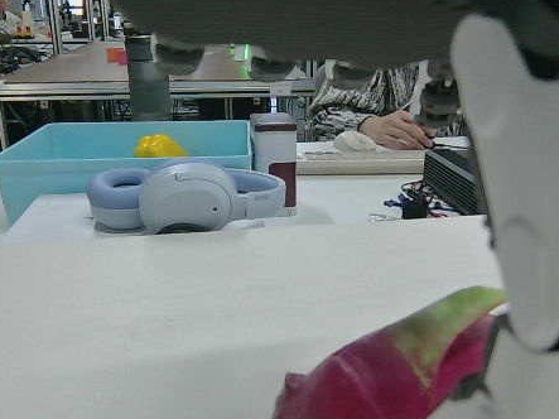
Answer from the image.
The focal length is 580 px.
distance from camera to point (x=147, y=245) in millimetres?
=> 522
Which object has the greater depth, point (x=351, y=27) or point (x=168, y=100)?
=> point (x=168, y=100)
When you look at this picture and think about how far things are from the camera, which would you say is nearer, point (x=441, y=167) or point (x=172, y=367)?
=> point (x=172, y=367)
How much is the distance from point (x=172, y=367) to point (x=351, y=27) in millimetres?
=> 297
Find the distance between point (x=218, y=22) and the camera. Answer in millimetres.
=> 91
